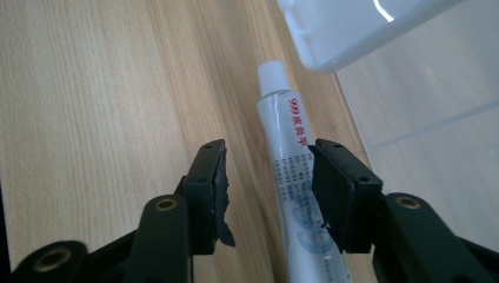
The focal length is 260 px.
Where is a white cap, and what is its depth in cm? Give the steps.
Position in the image: (272, 76)
Edge pixels: (259, 80), (286, 74)
Size in pixels = sqrt((286 - 259)^2 + (80 - 74)^2) = 28 px
True size: about 1.2 cm
Depth = focal length * true size / size in pixels = 260 * 1.2 / 28 = 11.1 cm
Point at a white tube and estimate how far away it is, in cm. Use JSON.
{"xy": [315, 262], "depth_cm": 9.5}
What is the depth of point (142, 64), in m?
0.133
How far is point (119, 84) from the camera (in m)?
0.130
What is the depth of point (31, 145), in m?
0.120
